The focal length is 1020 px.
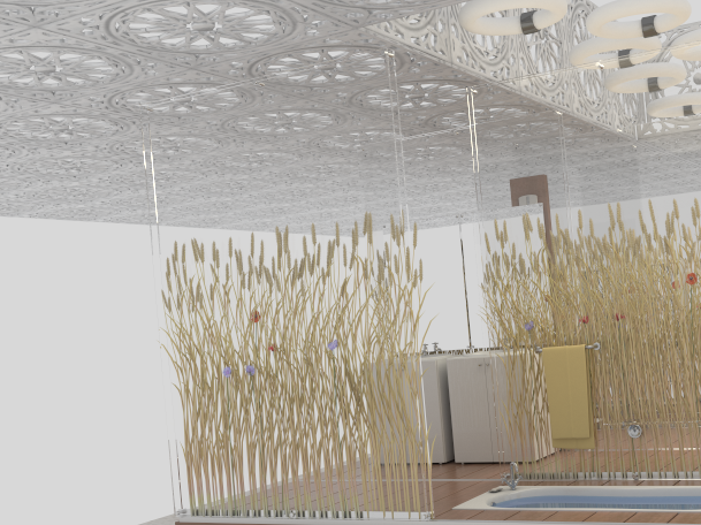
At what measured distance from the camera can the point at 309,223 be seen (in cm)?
592

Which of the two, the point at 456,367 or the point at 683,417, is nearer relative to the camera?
the point at 683,417

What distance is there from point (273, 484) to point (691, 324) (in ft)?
8.76

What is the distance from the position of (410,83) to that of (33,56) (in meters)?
2.58

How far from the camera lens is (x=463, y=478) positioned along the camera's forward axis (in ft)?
22.6

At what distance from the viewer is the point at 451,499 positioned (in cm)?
613

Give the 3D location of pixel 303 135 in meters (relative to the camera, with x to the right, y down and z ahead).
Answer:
(-0.27, -0.73, 5.94)

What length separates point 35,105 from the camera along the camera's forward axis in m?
7.21

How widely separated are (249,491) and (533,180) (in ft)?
8.65

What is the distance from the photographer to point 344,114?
580 centimetres

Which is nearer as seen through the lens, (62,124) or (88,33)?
(88,33)

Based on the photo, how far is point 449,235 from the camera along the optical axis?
26.9ft

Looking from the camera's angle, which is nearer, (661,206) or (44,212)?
(661,206)

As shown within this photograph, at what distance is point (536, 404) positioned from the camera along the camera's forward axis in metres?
6.49

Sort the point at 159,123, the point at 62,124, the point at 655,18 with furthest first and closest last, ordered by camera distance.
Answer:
the point at 62,124 > the point at 655,18 > the point at 159,123

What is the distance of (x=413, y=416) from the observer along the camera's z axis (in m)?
5.55

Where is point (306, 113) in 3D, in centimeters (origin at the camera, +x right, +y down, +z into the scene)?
(-25, -85, 593)

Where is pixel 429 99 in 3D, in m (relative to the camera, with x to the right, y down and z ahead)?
(0.62, -1.26, 7.93)

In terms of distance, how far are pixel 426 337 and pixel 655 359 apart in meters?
2.53

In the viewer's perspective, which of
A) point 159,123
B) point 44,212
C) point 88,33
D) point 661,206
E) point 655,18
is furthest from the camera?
point 44,212

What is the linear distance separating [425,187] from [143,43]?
3048 millimetres

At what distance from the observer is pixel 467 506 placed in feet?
19.1

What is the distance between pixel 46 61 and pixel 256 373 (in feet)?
7.17
